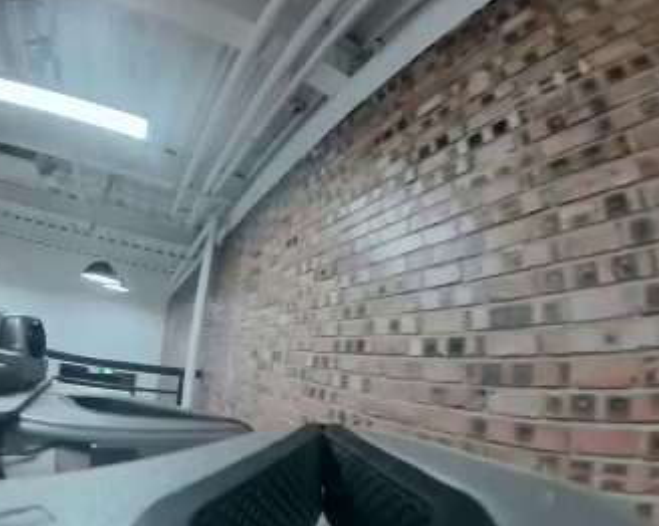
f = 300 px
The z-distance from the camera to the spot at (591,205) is 43 centimetres.
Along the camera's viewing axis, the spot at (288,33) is 116 centimetres out.
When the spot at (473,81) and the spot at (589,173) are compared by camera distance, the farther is the spot at (473,81).
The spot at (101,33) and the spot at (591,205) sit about 265 centimetres from each other.
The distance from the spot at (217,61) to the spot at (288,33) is 92 centimetres.
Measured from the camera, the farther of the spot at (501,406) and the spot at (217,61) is the spot at (217,61).
